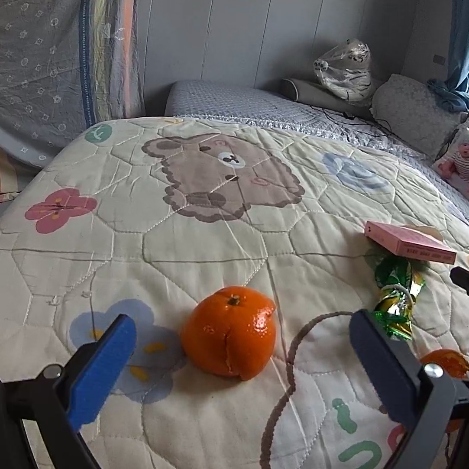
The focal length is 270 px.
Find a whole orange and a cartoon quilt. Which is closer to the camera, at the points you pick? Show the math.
Whole orange: pixel (230, 332), depth: about 13.9 cm
Cartoon quilt: pixel (199, 215), depth: about 25.9 cm
Depths: 13.9 < 25.9
Closer to the camera: whole orange
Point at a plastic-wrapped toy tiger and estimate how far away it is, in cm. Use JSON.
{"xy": [346, 67], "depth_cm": 150.6}
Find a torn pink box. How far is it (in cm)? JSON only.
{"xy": [409, 243], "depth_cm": 21.5}
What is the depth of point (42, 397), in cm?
4.9
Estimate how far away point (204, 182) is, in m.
0.308
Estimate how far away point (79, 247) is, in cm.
20.2
